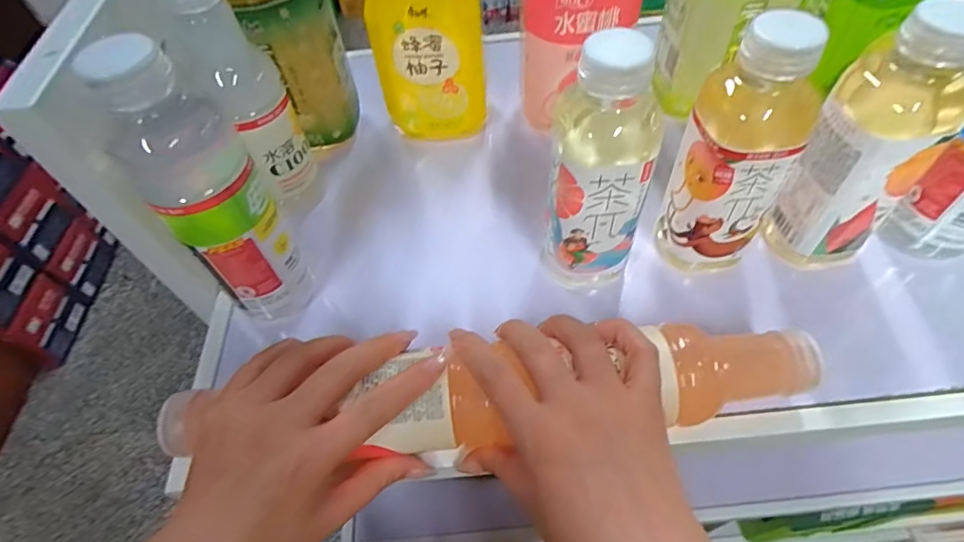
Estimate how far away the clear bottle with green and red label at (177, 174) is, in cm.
33.0
